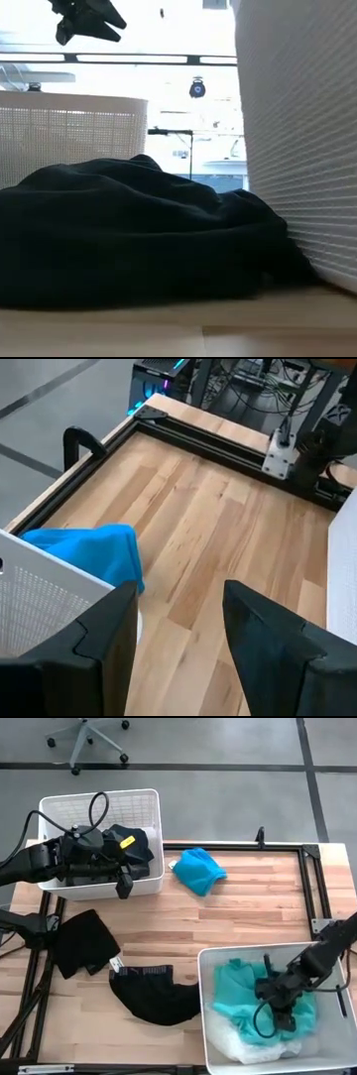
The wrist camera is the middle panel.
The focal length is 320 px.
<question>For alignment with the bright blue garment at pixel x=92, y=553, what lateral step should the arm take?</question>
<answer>3.7 inches to the left.</answer>
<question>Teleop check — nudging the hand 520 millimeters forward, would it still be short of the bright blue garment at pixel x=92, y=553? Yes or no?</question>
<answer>No.</answer>
